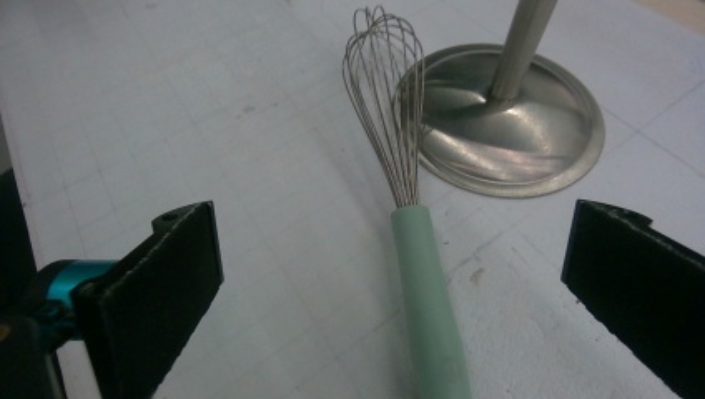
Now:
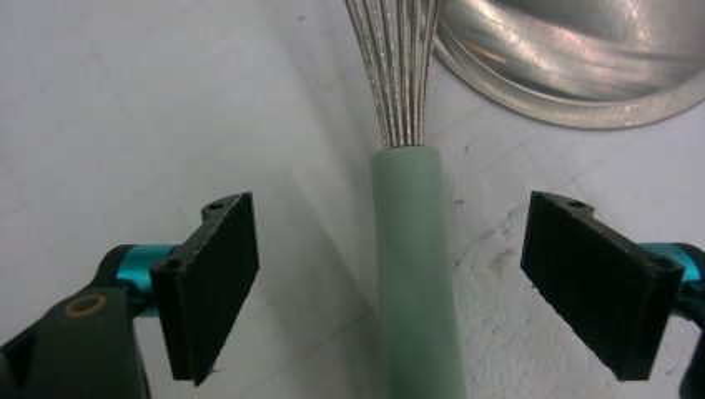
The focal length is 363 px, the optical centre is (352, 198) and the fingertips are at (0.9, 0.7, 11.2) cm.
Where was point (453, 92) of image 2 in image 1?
[434, 183]
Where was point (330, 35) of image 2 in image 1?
[360, 158]
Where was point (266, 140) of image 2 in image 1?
[326, 216]
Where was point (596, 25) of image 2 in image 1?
[513, 144]
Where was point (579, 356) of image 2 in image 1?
[536, 333]
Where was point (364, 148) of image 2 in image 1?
[385, 217]
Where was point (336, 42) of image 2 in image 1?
[364, 161]
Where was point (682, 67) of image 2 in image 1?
[563, 162]
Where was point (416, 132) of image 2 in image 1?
[415, 198]
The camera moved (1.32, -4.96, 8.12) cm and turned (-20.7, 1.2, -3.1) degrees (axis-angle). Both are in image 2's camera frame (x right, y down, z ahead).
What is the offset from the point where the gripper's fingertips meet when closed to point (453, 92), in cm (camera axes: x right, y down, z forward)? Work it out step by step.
Same point in image 1: (434, 183)
Lens distortion: small
With the camera's turn undone = (434, 183) rotated by (20.7, -1.2, 3.1) degrees = (437, 49)
Shift in y = 49 - 92 = -43 px
Pixels from centre = 49 - 198 = -149 px
Depth = (focal length * move down - pixels from centre * move ahead) / shift = (363 * (-4.96) - (-149) * 8.12) / (-43) = (-1800.48 - (-1209.88)) / (-43) = -590.6 / (-43) = 13.7 cm
Right of the camera = (x - centre x) * depth / focal length = (453 - 352) * 13.7 / 363 = 3.8 cm
Down from the camera = (y - centre y) * depth / focal length = (92 - 198) * 13.7 / 363 = -4.0 cm
From the fingertips = (right, down, depth) - fingertips = (3.8, -4.0, 13.7) - (0.9, 0.7, 11.2) = (2.9, -4.7, 2.5) cm
Would the fingertips close on that exact spot? no
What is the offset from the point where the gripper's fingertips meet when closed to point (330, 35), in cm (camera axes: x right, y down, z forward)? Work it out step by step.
Same point in image 1: (360, 158)
Lens distortion: small
With the camera's turn undone = (360, 158) rotated by (20.7, -1.2, 3.1) degrees = (359, 14)
Shift in x = 359 - 330 = 29 px
Pixels from centre = 359 - 352 = 7 px
Depth = (focal length * move right - pixels from centre * move ahead) / shift = (363 * 1.32 - 7 * 8.12) / 29 = (479.16 - 56.84) / 29 = 422.32 / 29 = 14.6 cm
Right of the camera = (x - centre x) * depth / focal length = (330 - 352) * 14.6 / 363 = -0.9 cm
Down from the camera = (y - centre y) * depth / focal length = (35 - 198) * 14.6 / 363 = -6.6 cm
From the fingertips = (right, down, depth) - fingertips = (-0.9, -6.6, 14.6) - (0.9, 0.7, 11.2) = (-1.8, -7.3, 3.4) cm
Would the fingertips close on that exact spot? no
